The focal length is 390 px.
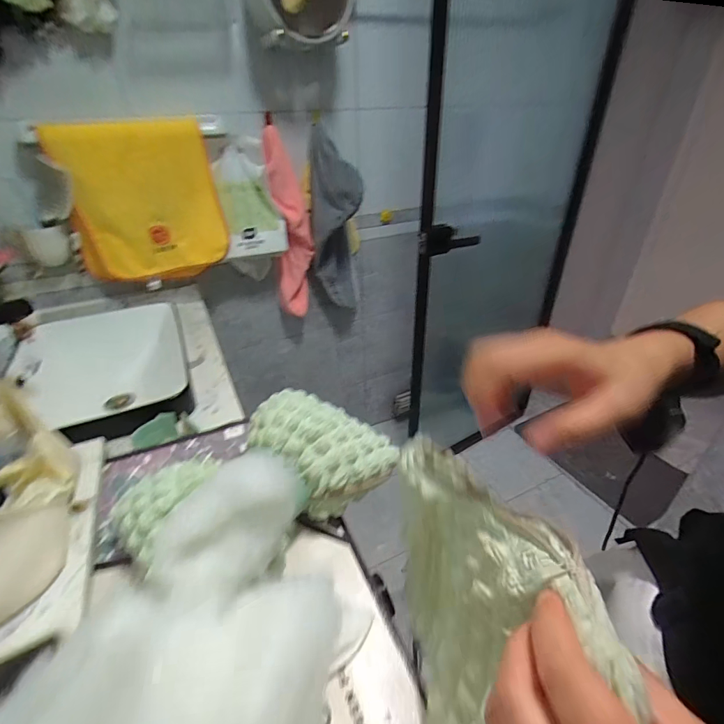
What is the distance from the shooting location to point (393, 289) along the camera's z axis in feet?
4.876

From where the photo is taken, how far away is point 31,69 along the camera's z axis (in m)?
0.768

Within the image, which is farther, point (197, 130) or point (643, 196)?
point (643, 196)

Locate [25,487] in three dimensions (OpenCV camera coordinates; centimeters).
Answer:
(-35.5, 13.2, 41.2)

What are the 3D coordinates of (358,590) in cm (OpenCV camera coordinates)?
(-0.3, 23.9, 40.8)

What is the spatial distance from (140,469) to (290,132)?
941 millimetres

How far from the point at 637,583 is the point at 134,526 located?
1.593 ft

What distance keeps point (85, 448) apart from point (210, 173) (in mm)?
709

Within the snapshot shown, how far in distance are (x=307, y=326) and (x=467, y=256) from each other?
2.241ft

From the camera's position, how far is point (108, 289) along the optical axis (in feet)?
3.358

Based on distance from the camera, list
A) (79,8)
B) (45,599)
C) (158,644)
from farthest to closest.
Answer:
(79,8) > (45,599) > (158,644)

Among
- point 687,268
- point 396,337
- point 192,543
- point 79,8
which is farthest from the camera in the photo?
point 687,268

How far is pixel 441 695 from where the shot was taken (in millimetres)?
273

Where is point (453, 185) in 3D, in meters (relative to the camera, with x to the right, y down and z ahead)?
(0.275, -0.533, 1.179)

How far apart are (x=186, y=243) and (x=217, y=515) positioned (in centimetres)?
87.9

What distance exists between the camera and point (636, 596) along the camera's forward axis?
1.160 feet

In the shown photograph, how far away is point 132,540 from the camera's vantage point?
0.386m

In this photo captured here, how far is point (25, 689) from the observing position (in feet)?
0.885

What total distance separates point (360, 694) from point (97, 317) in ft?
3.180

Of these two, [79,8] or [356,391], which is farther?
[356,391]

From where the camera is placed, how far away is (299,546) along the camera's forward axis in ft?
1.437

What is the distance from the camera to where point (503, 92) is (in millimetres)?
1097

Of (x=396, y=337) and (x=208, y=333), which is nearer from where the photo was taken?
(x=208, y=333)
